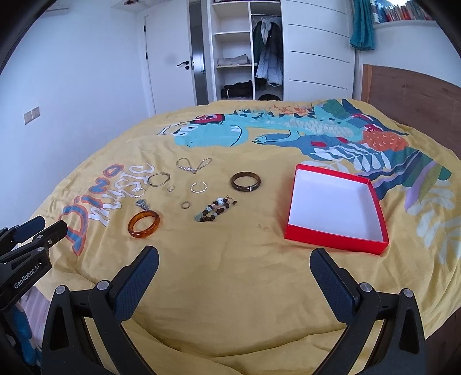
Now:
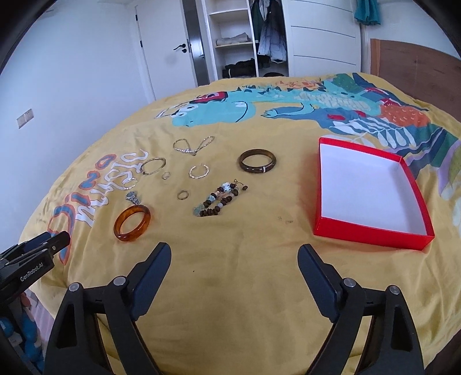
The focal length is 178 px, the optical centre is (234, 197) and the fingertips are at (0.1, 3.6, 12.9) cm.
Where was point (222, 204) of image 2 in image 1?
[217, 214]
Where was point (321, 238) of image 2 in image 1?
[289, 241]
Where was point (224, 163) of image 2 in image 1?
[219, 182]
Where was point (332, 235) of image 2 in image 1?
[298, 239]
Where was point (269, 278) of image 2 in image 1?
[248, 268]
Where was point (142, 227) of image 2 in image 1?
[153, 227]
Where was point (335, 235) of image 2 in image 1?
[301, 239]
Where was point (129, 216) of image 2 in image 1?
[140, 219]
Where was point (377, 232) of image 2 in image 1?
[337, 238]
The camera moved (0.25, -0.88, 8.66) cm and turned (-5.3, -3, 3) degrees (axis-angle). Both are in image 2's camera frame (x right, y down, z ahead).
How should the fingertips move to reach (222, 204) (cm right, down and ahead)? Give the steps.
Same point in image 1: (217, 214)
Lens distortion: small
With the camera's turn undone = (217, 214) rotated by (5.3, 3, -3) degrees = (227, 198)
Shift in y = 198 - 204 = -6 px, too small to triangulate
Estimated depth ≈ 27.1 cm
Right of the camera = (x - centre x) * depth / focal length = (222 - 234) * 27.1 / 178 = -1.8 cm
Down from the camera = (y - centre y) * depth / focal length = (204 - 197) * 27.1 / 178 = 1.1 cm
Offset = (right, down, depth) - fingertips = (-1.8, 1.1, 27.1) - (0.1, 3.6, 12.9) = (-1.9, -2.5, 14.2) cm
If I closed now, would that point be between the fingertips? no
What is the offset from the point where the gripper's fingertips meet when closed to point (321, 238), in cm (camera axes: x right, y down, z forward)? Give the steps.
Same point in image 1: (289, 241)
Lens distortion: too large to triangulate
Estimated depth ≈ 20.4 cm
Right of the camera ≈ 11.1 cm
Down from the camera ≈ 5.4 cm
Offset = (right, down, depth) - fingertips = (11.1, 5.4, 20.4) - (0.1, 3.6, 12.9) = (11.0, 1.8, 7.5) cm
If I closed now, would that point be between the fingertips? no
